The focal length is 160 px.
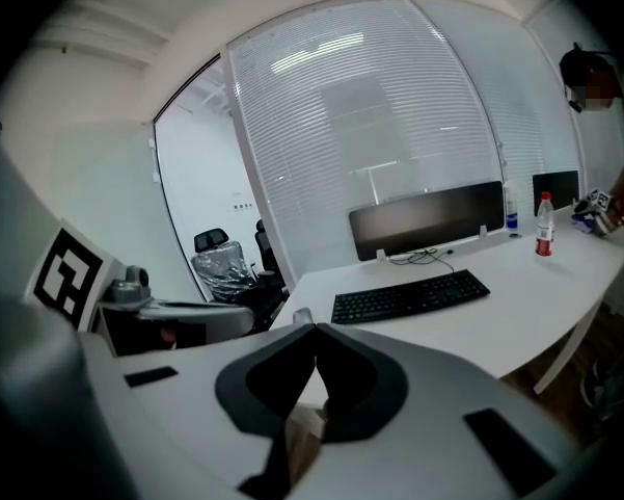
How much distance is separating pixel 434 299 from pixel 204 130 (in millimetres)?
3085

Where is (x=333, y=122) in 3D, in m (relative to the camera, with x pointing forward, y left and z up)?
(0.598, -0.100, 0.590)

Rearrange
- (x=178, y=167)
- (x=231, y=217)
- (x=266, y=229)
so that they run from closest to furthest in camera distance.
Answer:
(x=266, y=229) → (x=178, y=167) → (x=231, y=217)

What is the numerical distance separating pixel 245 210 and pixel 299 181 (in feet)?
6.496

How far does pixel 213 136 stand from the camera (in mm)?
1908

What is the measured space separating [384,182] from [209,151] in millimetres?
2476

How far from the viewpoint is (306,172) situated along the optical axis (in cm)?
70.1

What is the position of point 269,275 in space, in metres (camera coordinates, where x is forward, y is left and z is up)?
(1.516, 0.423, -0.259)

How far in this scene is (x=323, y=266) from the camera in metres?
0.817

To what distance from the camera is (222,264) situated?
1387mm

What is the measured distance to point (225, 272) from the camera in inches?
54.49

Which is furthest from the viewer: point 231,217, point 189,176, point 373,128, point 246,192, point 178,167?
point 246,192

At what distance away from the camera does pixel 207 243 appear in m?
1.375

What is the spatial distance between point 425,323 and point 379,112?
2.709 ft

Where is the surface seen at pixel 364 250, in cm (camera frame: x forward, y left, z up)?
(69.5, -24.3, 0.0)

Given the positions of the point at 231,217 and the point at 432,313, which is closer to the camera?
the point at 432,313

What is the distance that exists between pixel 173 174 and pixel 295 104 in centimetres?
162.1

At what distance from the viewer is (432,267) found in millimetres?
497

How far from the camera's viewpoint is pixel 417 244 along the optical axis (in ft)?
2.051

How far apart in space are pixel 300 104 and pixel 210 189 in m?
1.771

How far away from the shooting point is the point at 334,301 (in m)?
0.484

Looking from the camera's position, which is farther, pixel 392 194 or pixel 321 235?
pixel 321 235

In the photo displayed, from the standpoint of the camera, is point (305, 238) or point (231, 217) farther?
point (231, 217)
